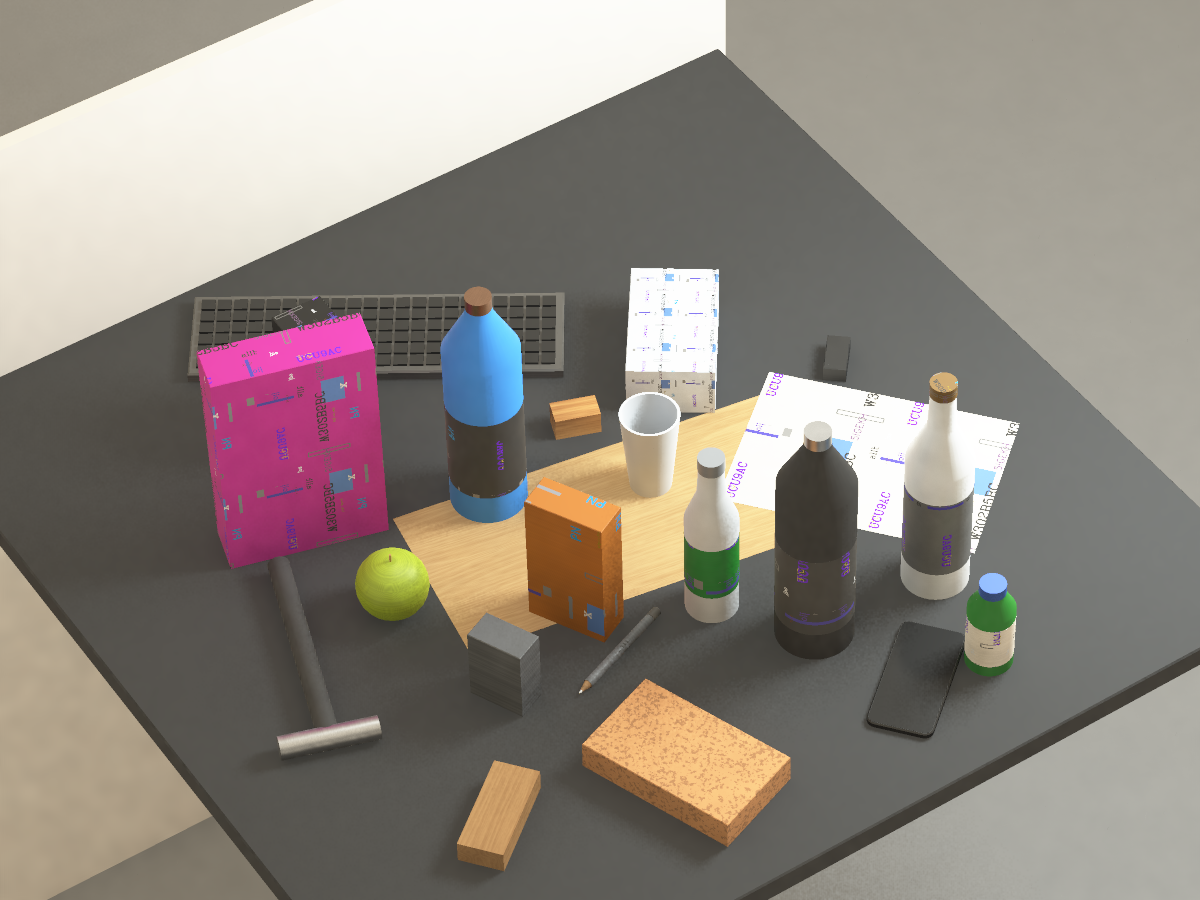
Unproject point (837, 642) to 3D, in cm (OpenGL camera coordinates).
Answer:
(25.8, -20.9, -496.9)

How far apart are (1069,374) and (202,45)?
1497 millimetres

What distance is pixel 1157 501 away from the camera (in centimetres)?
513.1

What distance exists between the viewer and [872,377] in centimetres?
527.6

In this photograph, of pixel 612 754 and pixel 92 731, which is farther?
pixel 92 731

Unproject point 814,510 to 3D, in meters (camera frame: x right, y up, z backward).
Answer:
(0.225, -0.064, -4.810)

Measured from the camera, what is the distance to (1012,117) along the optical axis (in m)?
6.974

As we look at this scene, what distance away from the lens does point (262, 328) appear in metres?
5.334

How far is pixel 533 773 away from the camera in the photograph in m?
4.840

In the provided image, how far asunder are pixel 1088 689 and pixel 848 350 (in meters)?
0.559

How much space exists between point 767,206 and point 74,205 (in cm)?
84.4

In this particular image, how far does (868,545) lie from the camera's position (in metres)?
5.094

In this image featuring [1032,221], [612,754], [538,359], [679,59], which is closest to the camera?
[612,754]

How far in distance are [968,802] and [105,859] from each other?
3.726ft

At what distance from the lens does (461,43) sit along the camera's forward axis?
17.744ft

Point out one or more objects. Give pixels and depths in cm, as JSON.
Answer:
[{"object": "box", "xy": [294, 439], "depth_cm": 497.7}, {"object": "cup", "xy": [650, 441], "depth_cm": 507.2}]

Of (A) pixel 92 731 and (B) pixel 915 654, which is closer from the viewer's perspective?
(B) pixel 915 654

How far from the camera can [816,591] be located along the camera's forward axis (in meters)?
4.899
